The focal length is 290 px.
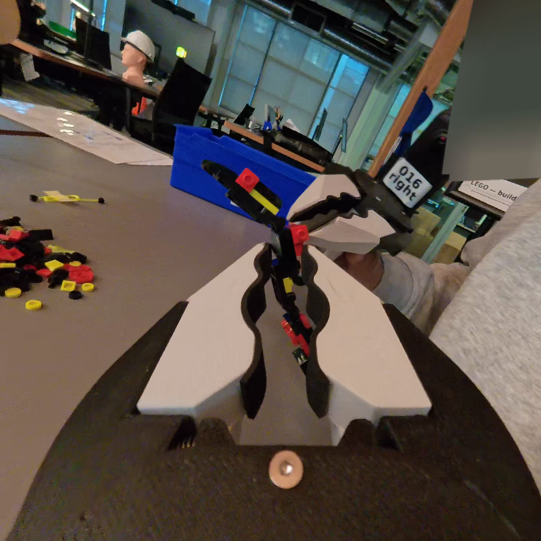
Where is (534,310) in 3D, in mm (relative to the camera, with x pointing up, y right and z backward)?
(-29, 194, -197)

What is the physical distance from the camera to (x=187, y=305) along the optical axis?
3.74 inches

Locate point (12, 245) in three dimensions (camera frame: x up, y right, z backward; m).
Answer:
(0.019, -0.195, -0.236)

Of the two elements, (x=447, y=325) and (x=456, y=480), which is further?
(x=447, y=325)

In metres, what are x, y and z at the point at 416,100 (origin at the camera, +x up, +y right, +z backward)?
(1.485, 1.287, -2.440)

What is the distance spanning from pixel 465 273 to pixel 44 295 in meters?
0.419

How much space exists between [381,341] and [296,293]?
286 mm

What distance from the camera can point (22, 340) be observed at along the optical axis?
181 millimetres

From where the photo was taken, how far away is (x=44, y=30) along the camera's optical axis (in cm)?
197.9

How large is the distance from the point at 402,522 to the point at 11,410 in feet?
0.594

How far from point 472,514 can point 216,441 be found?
0.045 m

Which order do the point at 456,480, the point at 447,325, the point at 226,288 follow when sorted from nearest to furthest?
1. the point at 456,480
2. the point at 226,288
3. the point at 447,325

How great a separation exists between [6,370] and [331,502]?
0.624ft

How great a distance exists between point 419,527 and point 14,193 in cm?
41.4

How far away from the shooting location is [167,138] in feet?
7.951

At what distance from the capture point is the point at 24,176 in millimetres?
359

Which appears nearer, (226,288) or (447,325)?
(226,288)

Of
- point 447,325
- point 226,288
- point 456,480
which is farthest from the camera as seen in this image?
point 447,325

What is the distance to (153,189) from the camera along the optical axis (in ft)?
1.616

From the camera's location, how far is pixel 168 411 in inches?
2.55

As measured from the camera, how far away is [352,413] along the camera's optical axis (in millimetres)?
66

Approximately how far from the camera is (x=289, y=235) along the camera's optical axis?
14.2 centimetres
